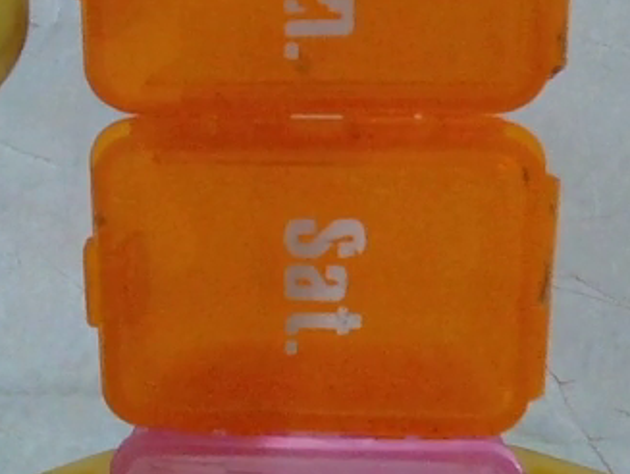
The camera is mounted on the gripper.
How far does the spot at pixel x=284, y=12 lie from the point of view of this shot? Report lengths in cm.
5.9

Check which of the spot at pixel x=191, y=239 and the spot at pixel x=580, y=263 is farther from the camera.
spot at pixel x=580, y=263

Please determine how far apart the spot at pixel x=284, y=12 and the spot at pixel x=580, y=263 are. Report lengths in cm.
15.2

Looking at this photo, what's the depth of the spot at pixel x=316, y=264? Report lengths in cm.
6.4

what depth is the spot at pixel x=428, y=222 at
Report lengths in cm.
6.3

